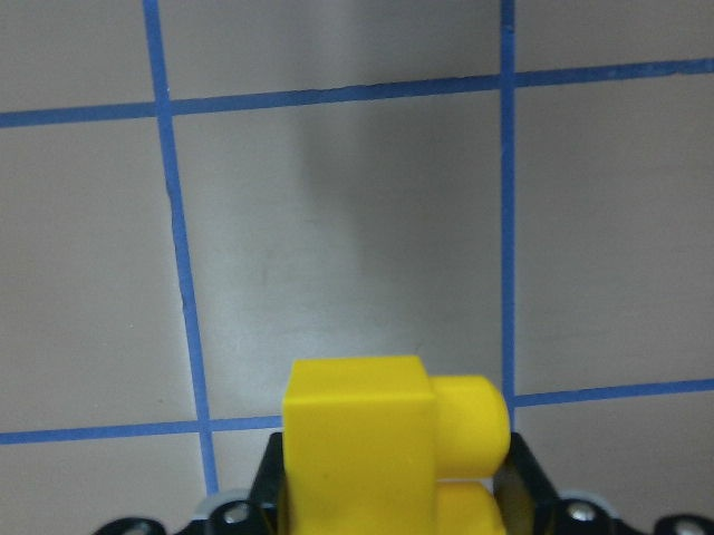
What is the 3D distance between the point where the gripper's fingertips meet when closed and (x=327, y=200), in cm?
24.4

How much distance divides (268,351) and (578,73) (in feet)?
0.993

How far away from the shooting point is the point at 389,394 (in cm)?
12.4

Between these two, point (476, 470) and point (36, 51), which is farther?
point (36, 51)

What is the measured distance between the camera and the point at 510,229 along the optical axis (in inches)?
15.08

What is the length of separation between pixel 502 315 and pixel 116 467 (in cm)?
32.9

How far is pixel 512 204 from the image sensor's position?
0.379 metres

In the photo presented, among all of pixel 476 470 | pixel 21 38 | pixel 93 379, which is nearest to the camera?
pixel 476 470

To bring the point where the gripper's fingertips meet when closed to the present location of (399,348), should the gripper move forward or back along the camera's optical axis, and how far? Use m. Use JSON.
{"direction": "forward", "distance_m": 0.239}

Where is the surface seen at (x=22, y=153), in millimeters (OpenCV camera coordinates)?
(-239, -83, 365)

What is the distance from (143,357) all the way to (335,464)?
316 mm

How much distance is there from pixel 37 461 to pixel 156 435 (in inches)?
3.94

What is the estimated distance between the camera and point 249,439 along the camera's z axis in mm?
412

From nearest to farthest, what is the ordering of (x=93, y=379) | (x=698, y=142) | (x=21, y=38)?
(x=21, y=38) → (x=698, y=142) → (x=93, y=379)

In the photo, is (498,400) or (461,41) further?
(461,41)

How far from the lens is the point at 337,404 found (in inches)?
4.84

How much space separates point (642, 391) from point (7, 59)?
1.733 feet

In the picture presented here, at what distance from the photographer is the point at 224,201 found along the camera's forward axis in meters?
0.375

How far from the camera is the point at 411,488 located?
4.97 inches

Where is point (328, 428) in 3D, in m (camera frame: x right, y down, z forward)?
(-0.007, 0.038, 0.124)

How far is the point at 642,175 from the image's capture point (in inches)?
14.84

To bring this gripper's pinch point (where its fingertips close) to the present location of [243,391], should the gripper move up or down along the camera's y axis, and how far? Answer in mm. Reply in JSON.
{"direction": "down", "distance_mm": 38}

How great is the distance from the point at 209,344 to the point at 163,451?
0.324 feet

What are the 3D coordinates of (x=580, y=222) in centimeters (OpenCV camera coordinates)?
(16.3, -3.5, 38.3)

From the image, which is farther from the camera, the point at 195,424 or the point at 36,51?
the point at 195,424

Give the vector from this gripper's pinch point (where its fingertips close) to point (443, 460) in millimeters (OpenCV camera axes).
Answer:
(9, -9, -30)

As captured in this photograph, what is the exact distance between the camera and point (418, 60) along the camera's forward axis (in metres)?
0.359
